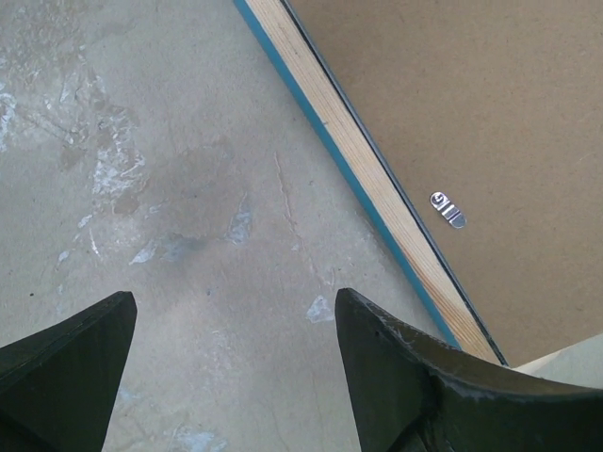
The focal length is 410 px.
What forward advance puts the fingertips level with the small metal turn clip (cm)? Just the number.
Answer:
7.1
What's the lateral misalignment of the small metal turn clip relative to the jaws (cm)?
Answer:
right by 10.9
